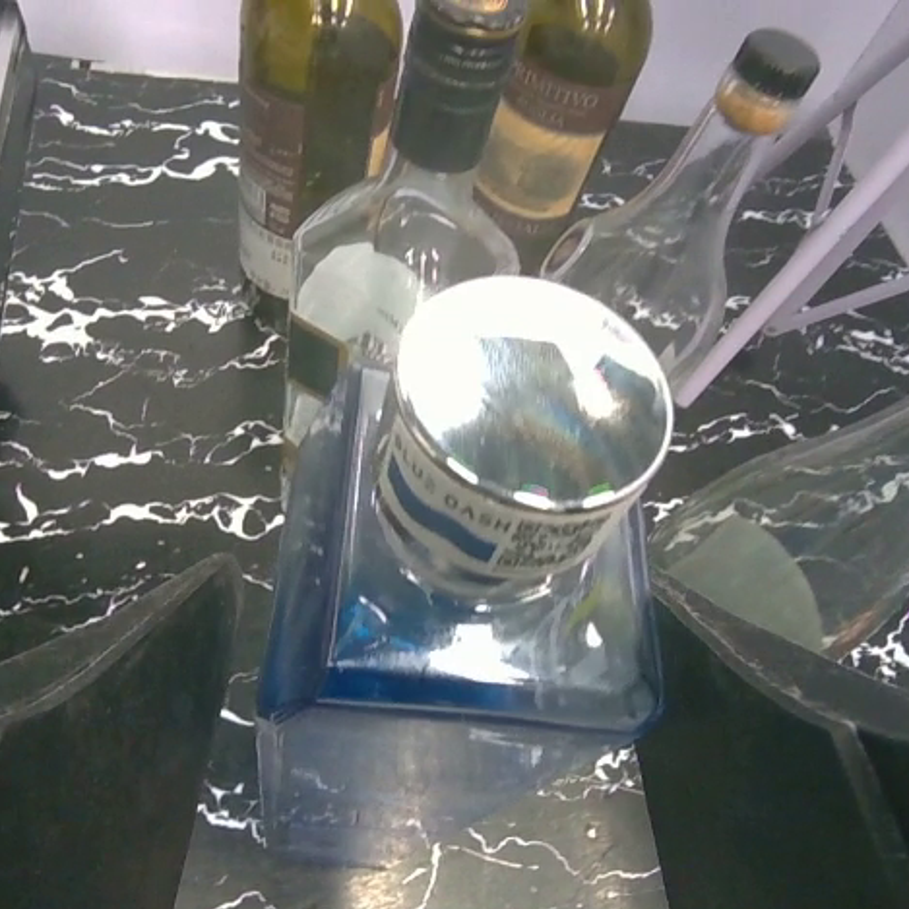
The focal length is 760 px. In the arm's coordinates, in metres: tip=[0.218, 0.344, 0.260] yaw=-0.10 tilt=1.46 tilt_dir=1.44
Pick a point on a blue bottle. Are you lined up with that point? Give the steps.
Blue bottle: pixel (462, 654)
Spot straight below the gripper: (423, 574)
Error right in the image ≈ -0.002 m
Error up in the image ≈ -0.029 m
Image right, in the arm's axes = (cos(yaw), sin(yaw)) = (cos(-0.10), sin(-0.10)) = (0.995, -0.100)
Image up, in the arm's axes = (-sin(yaw), cos(yaw)) = (0.100, 0.995)
Move = error right × image right + error up × image up = -0.002 × (0.995, -0.100) + (-0.029) × (0.100, 0.995) = (-0.005, -0.029) m
Goal = tip + move = (0.218, 0.344) + (-0.005, -0.029) = (0.213, 0.315) m
Distance to move = √((-0.005)² + (-0.029)²) = 0.029 m
Lined up (within 0.02 m)? 0.029 ≥ 0.02, so no
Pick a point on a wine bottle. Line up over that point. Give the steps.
Wine bottle: pixel (406, 233)
Spot straight below the gripper: (423, 574)
Error right in the image ≈ -0.001 m
Error up in the image ≈ 0.129 m
Image right, in the arm's axes = (cos(yaw), sin(yaw)) = (cos(-0.10), sin(-0.10)) = (0.995, -0.100)
Image up, in the arm's axes = (-sin(yaw), cos(yaw)) = (0.100, 0.995)
Move = error right × image right + error up × image up = -0.001 × (0.995, -0.100) + 0.129 × (0.100, 0.995) = (0.012, 0.128) m
Goal = tip + move = (0.218, 0.344) + (0.012, 0.128) = (0.230, 0.472) m
Distance to move = √(0.012² + 0.128²) = 0.129 m
Lined up before moving (within 0.02 m)? 0.129 ≥ 0.02, so no
